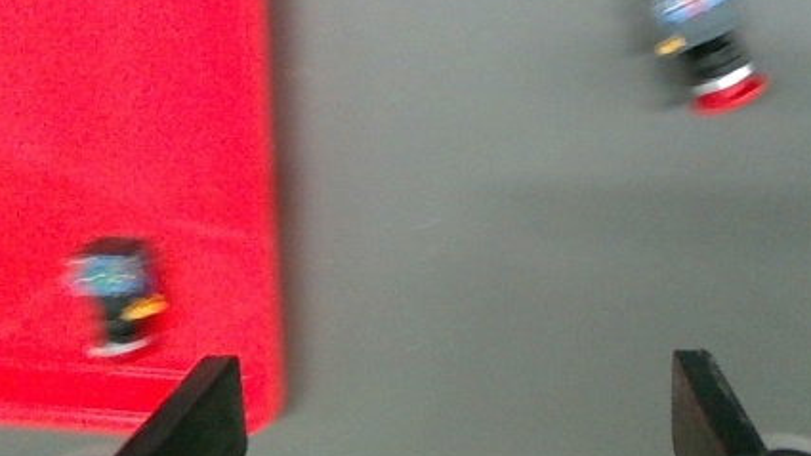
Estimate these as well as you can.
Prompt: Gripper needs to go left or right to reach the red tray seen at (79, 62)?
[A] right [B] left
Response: [B] left

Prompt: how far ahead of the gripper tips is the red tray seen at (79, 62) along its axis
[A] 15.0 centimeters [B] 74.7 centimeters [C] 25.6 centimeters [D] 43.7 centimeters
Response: [C] 25.6 centimeters

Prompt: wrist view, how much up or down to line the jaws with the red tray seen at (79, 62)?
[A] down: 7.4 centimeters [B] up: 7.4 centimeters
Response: [B] up: 7.4 centimeters

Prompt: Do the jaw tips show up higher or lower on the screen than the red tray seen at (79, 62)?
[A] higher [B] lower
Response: [B] lower

